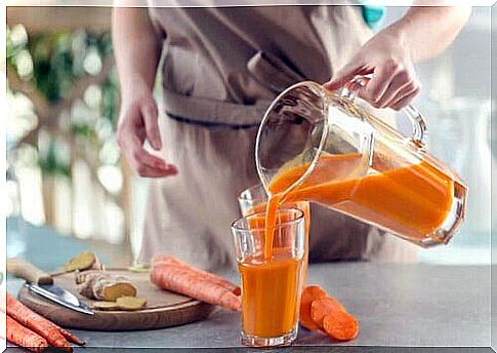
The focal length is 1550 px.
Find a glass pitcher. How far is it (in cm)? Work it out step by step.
Location: (358, 163)
Opposite edges: (263, 118), (462, 217)
Size in the image = sqrt((462 - 263)**2 + (217 - 118)**2) = 222 px
Physical size ~ 26.9 cm
Depth = focal length * physical size / size in the image = 1550 * 26.9 / 222 = 187.8 cm
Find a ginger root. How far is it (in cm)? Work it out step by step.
Location: (104, 285)
Opposite edges: (75, 280), (136, 290)
Size in the image = sqrt((136 - 75)**2 + (290 - 280)**2) = 62 px
Physical size ~ 8.4 cm
Depth = focal length * physical size / size in the image = 1550 * 8.4 / 62 = 210.0 cm
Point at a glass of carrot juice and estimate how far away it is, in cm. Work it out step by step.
Location: (270, 276)
Opposite edges: (267, 346), (278, 209)
Size in the image = sqrt((278 - 267)**2 + (346 - 209)**2) = 137 px
Physical size ~ 17.1 cm
Depth = focal length * physical size / size in the image = 1550 * 17.1 / 137 = 193.5 cm
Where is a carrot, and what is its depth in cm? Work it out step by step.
Location: (193, 285)
Opposite edges: (152, 269), (240, 304)
Size in the image = sqrt((240 - 152)**2 + (304 - 269)**2) = 95 px
Physical size ~ 12.6 cm
Depth = focal length * physical size / size in the image = 1550 * 12.6 / 95 = 205.6 cm
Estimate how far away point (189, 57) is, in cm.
212.5
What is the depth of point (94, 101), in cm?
213.3
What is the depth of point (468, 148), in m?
2.10
